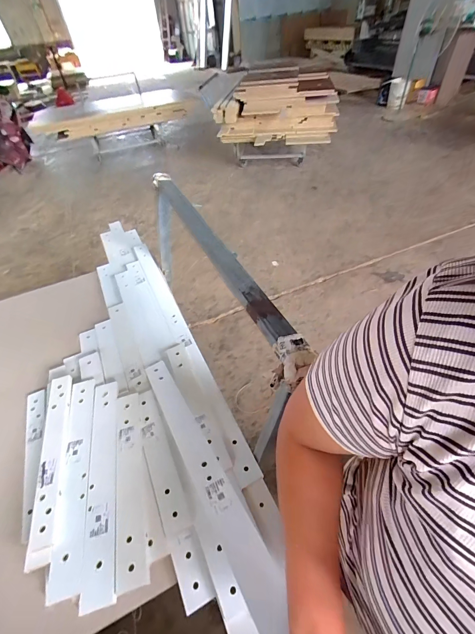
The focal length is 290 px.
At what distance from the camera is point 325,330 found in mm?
1681

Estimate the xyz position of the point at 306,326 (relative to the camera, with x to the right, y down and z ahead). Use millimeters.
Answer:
(416, 57, 1737)

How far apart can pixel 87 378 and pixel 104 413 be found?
148 millimetres

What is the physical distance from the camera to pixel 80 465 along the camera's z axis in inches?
26.76

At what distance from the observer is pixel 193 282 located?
2.085m

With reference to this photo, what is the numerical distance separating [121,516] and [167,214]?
96.9 cm

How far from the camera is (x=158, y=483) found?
0.656 m

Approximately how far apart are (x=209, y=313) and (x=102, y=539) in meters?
1.363

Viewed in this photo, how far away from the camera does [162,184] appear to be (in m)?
1.013

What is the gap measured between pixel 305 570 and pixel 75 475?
1.885 feet

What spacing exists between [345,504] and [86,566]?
0.517 meters

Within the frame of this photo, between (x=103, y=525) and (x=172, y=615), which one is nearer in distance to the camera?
(x=103, y=525)

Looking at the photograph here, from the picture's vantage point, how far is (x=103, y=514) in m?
0.611

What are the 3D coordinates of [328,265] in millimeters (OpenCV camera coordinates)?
(639, -365, 2022)

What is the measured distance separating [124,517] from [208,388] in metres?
0.351

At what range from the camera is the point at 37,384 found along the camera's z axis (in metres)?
0.917

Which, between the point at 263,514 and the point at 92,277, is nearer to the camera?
the point at 263,514

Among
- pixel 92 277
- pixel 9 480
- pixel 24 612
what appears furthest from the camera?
pixel 92 277

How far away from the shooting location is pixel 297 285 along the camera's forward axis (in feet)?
6.619

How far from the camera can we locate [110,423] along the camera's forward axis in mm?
750

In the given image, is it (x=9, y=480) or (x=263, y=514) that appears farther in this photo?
(x=9, y=480)

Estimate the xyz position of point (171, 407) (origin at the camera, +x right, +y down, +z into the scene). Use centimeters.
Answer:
(-17.4, 23.7, 75.3)

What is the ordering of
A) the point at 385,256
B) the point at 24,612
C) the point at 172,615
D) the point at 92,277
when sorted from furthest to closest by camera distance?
1. the point at 385,256
2. the point at 92,277
3. the point at 172,615
4. the point at 24,612
